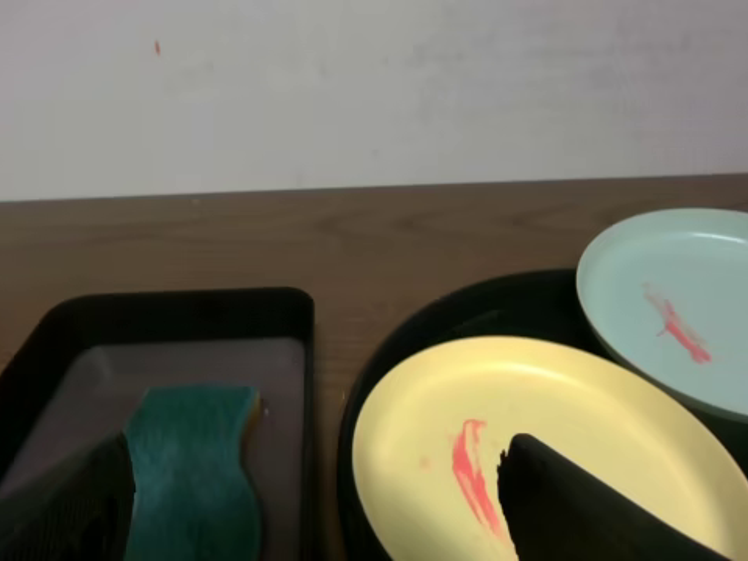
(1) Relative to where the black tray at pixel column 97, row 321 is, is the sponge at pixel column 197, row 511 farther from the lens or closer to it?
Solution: closer
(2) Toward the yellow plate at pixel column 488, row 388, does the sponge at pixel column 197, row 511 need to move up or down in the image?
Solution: up
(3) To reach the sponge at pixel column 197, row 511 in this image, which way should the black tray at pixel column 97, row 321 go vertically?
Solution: down
